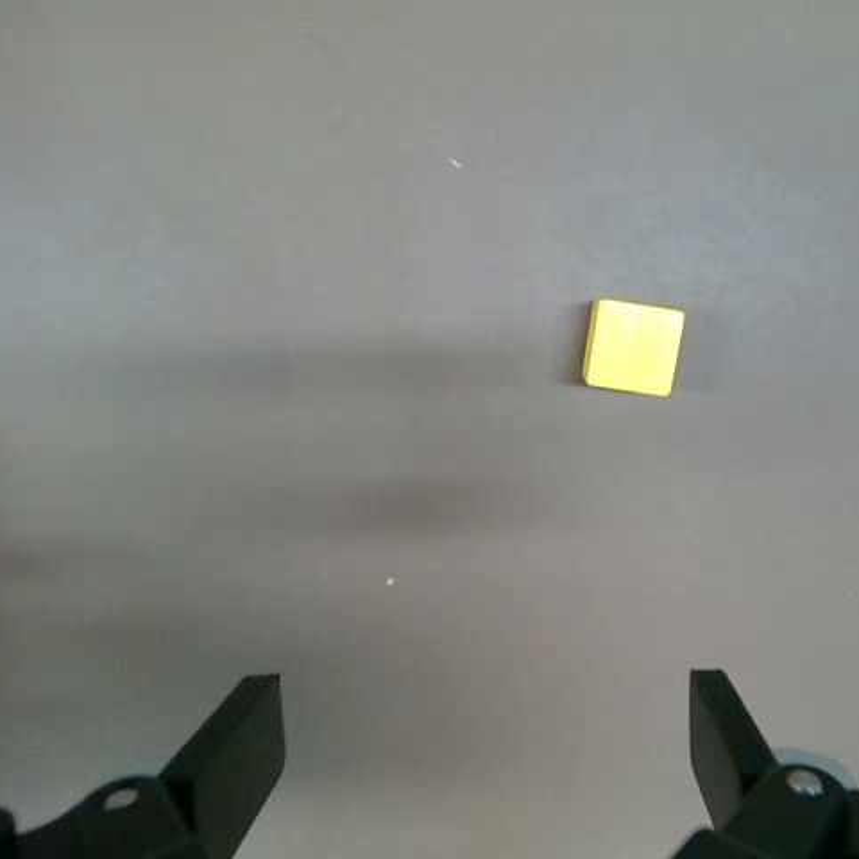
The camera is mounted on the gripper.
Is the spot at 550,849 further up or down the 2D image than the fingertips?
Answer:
down
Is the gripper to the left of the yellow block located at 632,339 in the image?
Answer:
yes
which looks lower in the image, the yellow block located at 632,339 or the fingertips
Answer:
the fingertips
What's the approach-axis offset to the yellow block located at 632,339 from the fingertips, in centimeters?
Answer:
24.0 cm
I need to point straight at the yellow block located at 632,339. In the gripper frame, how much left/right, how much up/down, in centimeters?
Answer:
right 7.0 cm, up 8.5 cm
